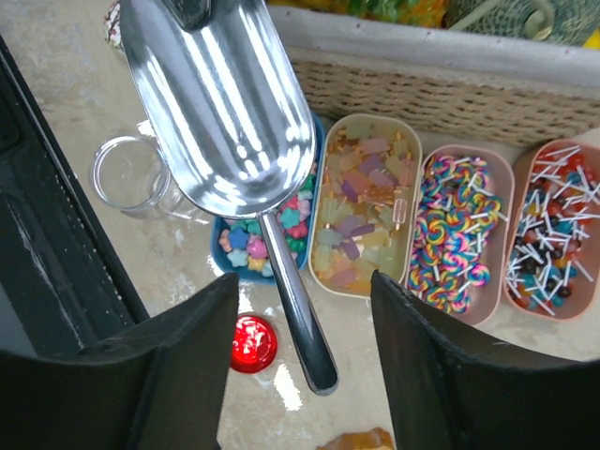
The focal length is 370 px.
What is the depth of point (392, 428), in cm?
10.7
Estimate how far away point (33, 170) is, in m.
0.416
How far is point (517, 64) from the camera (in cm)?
25.2
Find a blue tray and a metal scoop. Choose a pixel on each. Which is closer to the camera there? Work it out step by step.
Blue tray: at (219, 257), depth ≈ 39.1 cm
Metal scoop: at (219, 91), depth ≈ 14.6 cm
Compare the depths: 14.6 < 39.1
Closer to the camera: metal scoop
